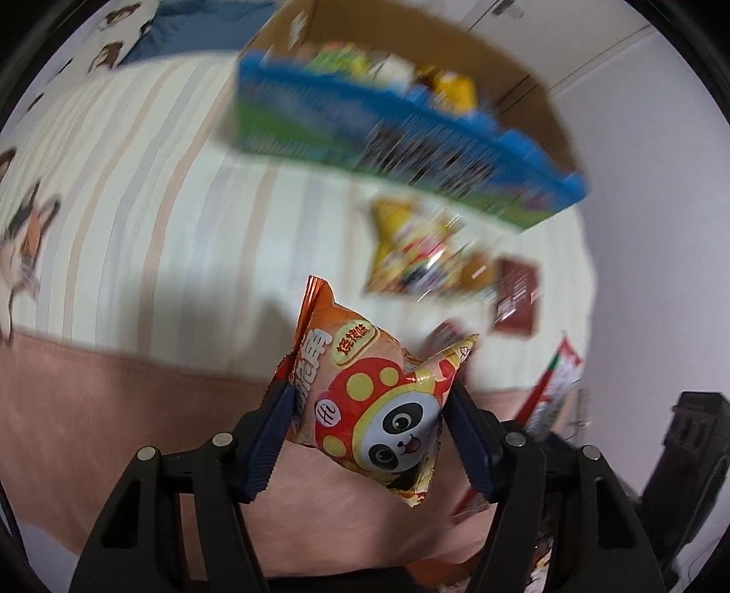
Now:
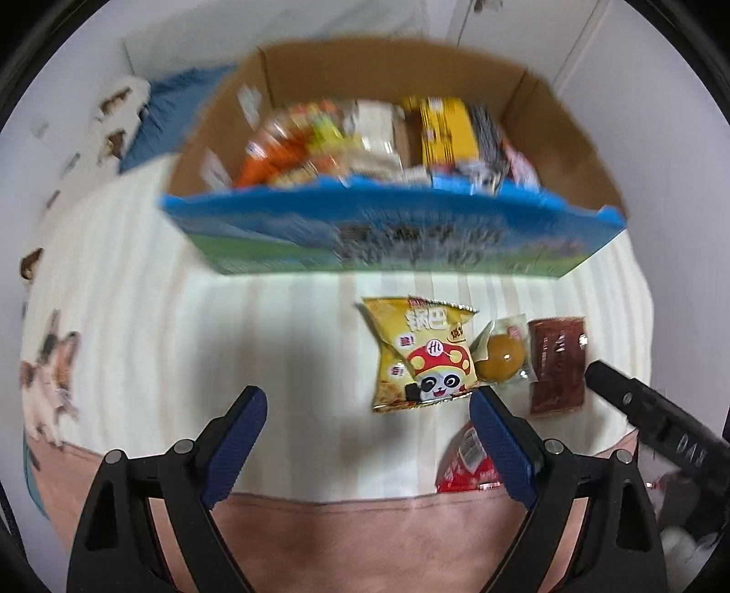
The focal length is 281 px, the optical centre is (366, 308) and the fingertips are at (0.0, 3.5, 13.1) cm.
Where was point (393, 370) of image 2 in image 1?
[385, 264]
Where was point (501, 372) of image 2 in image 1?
[473, 284]
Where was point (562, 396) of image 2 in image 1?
[516, 323]
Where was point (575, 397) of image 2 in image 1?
[525, 329]
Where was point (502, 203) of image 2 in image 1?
[501, 146]
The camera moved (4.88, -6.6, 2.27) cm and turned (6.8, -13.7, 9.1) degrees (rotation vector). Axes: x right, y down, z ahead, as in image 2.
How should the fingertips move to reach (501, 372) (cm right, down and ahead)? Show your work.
Same point in image 1: (473, 284)
Lens distortion: too large to triangulate
Depth ≈ 19.9 cm
Right of the camera ≈ 10.6 cm
Down from the camera ≈ 5.0 cm
From the fingertips = (right, down, depth) - fingertips = (10.6, 5.0, 19.9) - (0.0, 3.5, 13.1) = (10.6, 1.5, 6.8) cm
Would the fingertips close on that exact spot? no
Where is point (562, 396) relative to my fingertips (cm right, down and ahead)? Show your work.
Same point in image 1: (516, 323)
Lens distortion: too large to triangulate
Depth ≈ 19.7 cm
Right of the camera ≈ 17.5 cm
Down from the camera ≈ 7.8 cm
From the fingertips = (right, down, depth) - fingertips = (17.5, 7.8, 19.7) - (0.0, 3.5, 13.1) = (17.5, 4.3, 6.6) cm
Would the fingertips close on that exact spot? no
